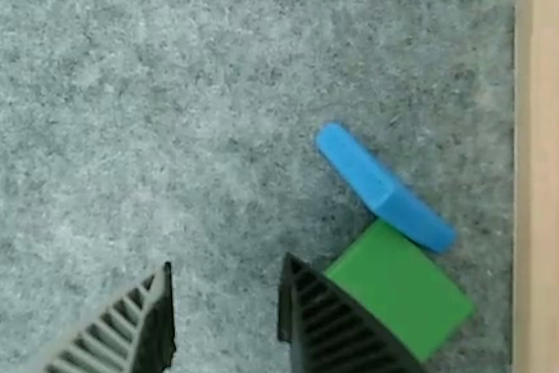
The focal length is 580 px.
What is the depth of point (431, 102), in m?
0.175
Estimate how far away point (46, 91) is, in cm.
17.1
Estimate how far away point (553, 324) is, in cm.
15.9
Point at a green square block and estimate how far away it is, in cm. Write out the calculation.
Location: (384, 270)
Edges: (352, 243), (450, 333)
Size in the image = √((450 − 352)² + (333 − 243)²) = 133 px
Physical size ≈ 3.6 cm
Distance from the camera = focal length × physical size / size in the image = 580 × 3.6 / 133 = 15.7 cm
